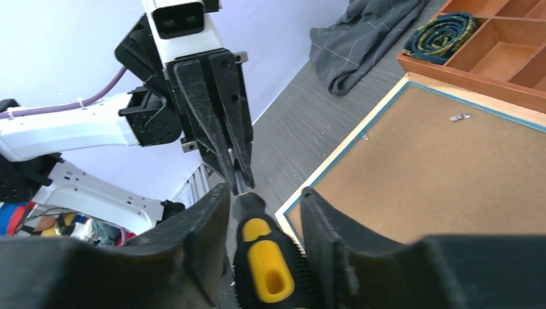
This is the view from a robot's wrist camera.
estimated depth of the spot at (399,188) (mm): 378
range the spot at (496,17) to the spot at (208,246) (mm): 467
farther target (the spot at (208,246), the spot at (192,145)): spot at (192,145)
the spot at (351,174)–the spot at (268,193) distance (mm): 197
the spot at (268,193) or the spot at (351,174) in front: spot at (351,174)
depth at the spot at (319,147) (mm): 546
the spot at (496,17) depth (mm): 363
